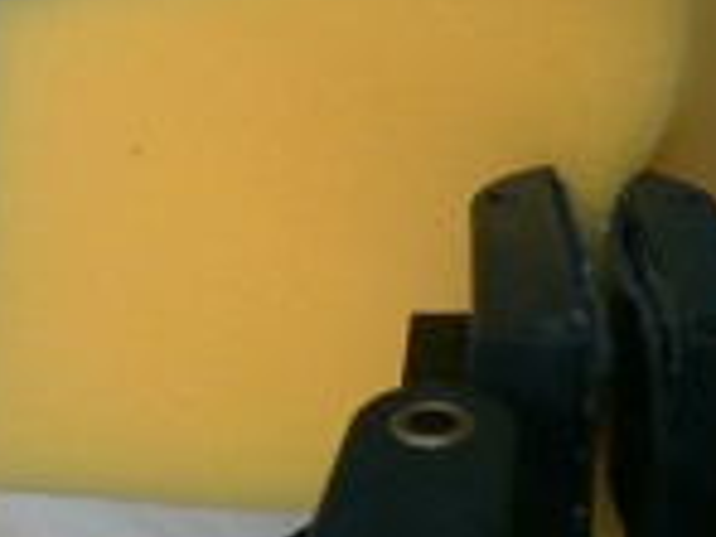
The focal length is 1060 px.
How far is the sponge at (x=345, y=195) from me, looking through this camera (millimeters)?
~129 millimeters
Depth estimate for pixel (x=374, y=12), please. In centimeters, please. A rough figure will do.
~13 centimeters
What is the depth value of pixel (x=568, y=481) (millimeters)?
~78 millimeters
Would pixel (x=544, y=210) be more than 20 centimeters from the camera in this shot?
no
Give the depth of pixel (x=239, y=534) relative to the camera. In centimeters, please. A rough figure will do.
~26 centimeters
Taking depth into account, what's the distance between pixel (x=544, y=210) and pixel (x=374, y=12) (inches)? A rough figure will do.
~2 inches
